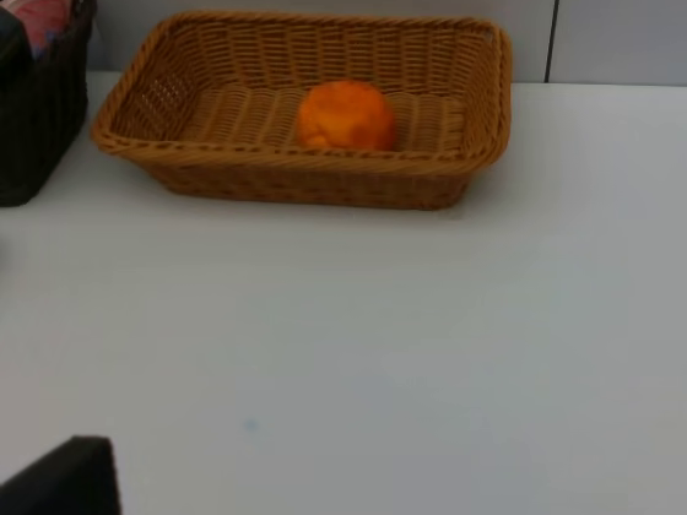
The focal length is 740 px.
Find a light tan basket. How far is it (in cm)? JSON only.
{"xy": [295, 180], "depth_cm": 53.6}
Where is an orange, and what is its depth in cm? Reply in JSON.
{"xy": [347, 115], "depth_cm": 53.2}
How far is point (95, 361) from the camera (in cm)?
47.0
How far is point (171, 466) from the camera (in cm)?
41.8
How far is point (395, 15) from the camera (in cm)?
63.8
